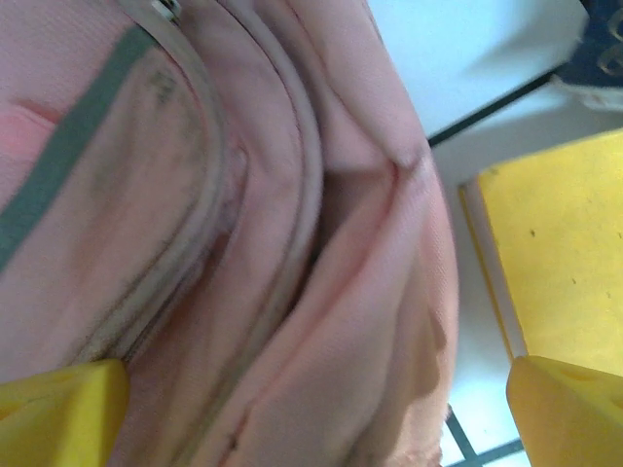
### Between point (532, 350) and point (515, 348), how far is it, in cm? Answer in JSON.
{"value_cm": 1.3}

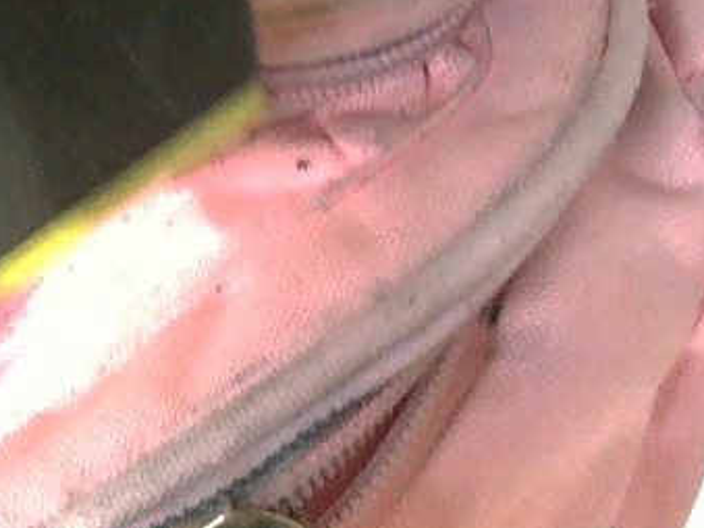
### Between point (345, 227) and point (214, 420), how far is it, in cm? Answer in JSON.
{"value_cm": 2.7}

